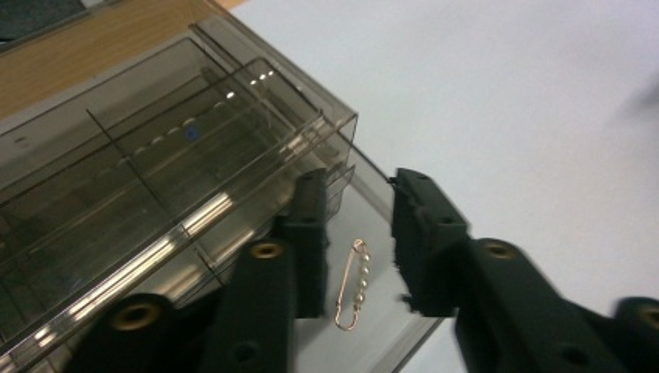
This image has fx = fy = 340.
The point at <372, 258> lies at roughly 22.2 centimetres from the camera.
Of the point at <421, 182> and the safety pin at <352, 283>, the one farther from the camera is the safety pin at <352, 283>.
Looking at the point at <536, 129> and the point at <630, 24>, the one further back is the point at <630, 24>.
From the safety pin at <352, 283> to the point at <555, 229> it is 15.2 centimetres.
